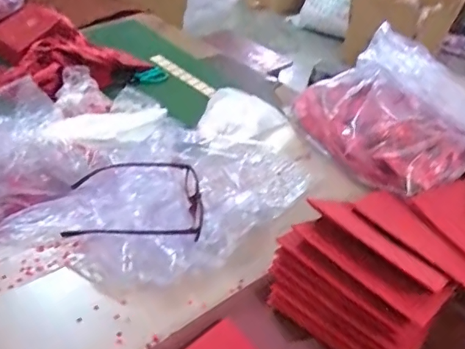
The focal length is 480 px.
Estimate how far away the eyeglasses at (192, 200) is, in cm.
54.9
